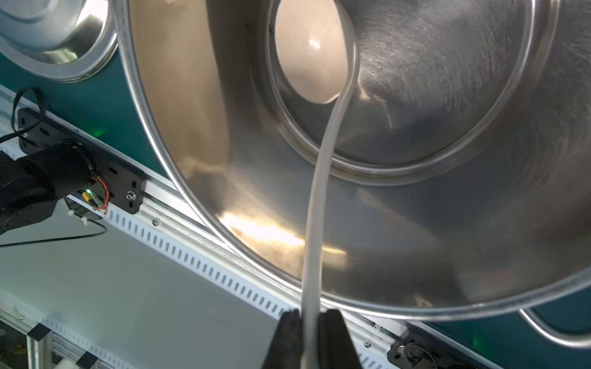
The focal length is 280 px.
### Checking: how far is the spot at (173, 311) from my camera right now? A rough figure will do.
50 cm

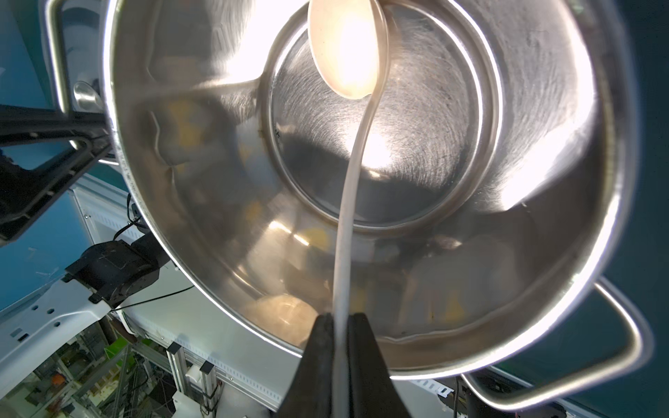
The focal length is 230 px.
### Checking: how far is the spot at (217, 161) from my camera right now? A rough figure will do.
23 cm

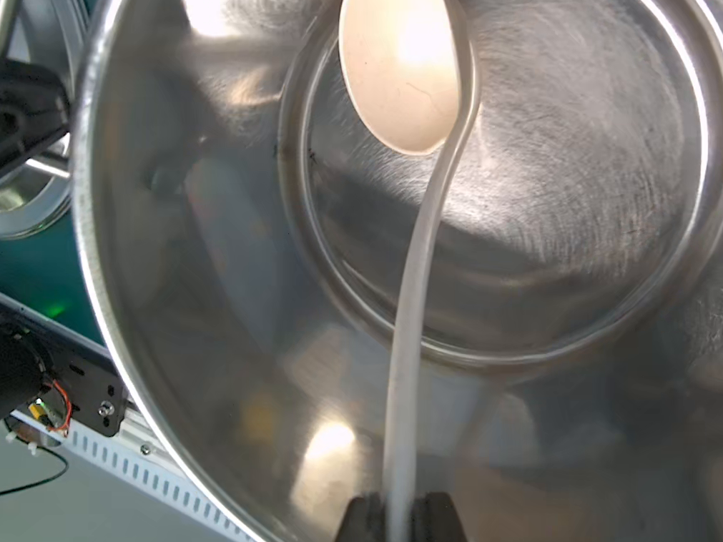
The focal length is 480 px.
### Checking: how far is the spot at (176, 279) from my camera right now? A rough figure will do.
21 cm

